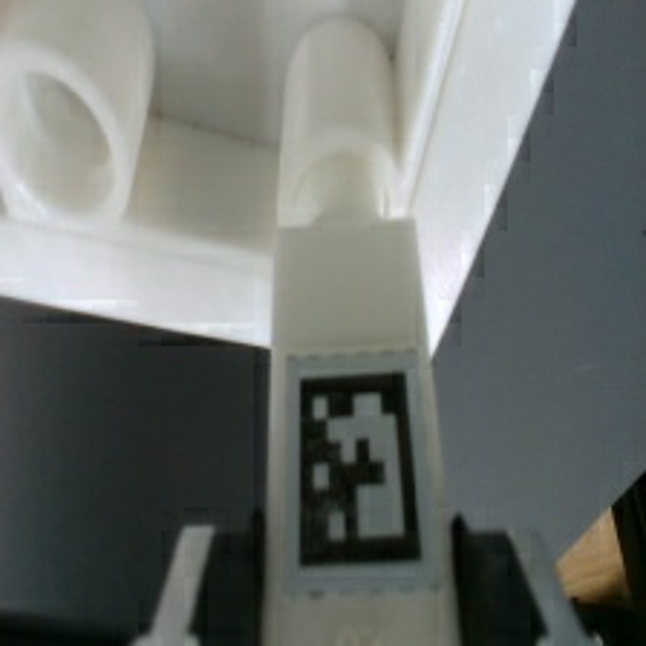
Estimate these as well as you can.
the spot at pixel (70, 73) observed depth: 3.9 inches
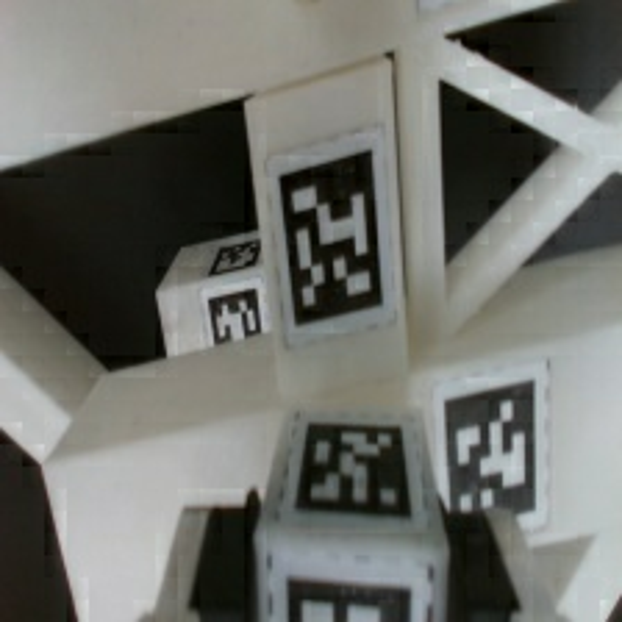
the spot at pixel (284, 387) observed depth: 4.2 inches
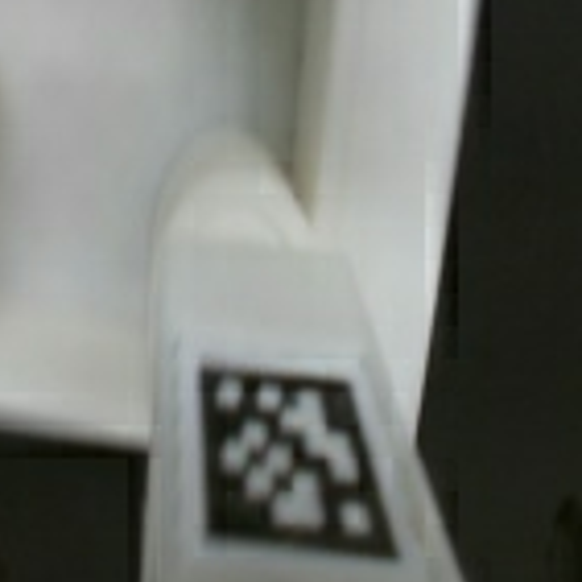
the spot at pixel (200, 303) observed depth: 3.6 inches
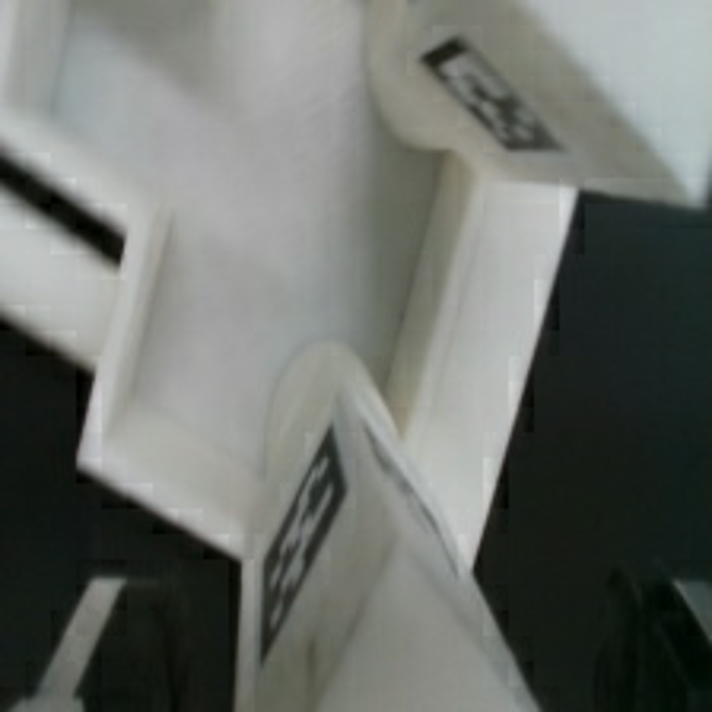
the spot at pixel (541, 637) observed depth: 6.6 inches
